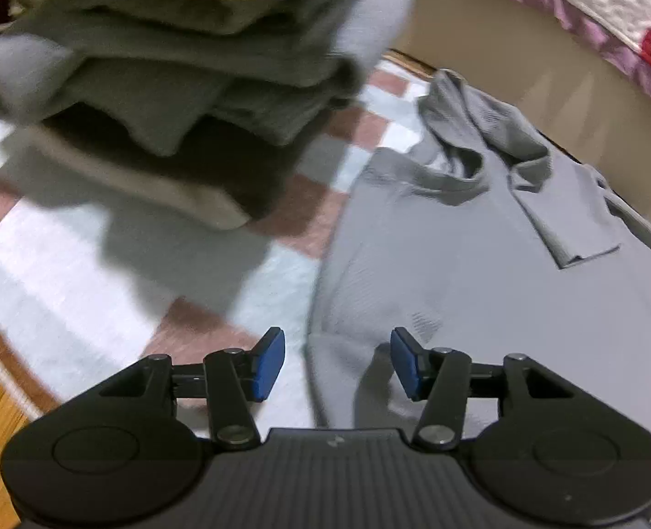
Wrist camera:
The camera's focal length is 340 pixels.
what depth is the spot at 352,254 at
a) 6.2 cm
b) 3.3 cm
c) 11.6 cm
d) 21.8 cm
d
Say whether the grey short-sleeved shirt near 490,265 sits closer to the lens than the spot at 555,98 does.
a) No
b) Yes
b
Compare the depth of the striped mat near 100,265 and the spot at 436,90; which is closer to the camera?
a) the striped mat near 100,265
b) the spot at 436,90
a
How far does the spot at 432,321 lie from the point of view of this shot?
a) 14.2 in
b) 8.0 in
b
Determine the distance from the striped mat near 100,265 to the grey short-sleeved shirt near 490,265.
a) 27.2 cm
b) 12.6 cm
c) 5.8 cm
a
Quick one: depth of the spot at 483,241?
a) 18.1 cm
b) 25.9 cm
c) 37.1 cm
b
